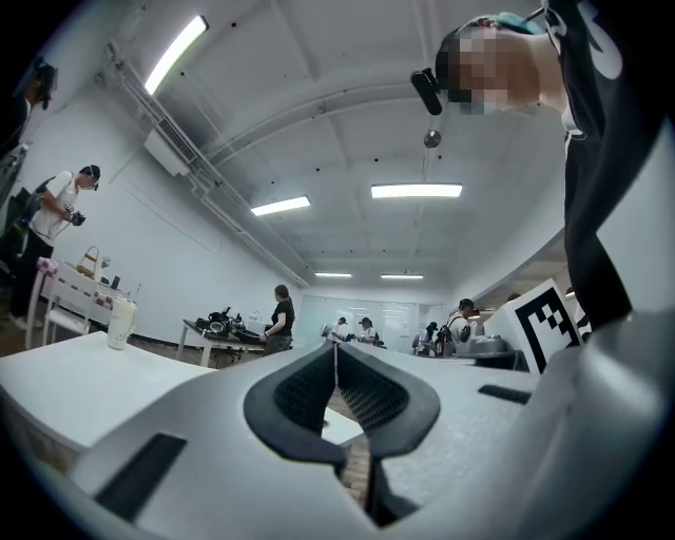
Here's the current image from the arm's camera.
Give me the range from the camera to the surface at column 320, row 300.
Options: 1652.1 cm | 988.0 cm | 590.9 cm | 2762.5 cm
590.9 cm

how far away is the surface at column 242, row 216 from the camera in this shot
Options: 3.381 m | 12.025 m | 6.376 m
3.381 m

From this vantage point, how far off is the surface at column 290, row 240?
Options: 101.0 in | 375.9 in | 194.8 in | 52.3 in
194.8 in

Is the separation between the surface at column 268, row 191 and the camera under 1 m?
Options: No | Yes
No

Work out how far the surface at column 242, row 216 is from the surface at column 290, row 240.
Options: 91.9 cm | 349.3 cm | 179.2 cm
179.2 cm

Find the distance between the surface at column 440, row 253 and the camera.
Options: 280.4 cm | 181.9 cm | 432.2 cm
432.2 cm

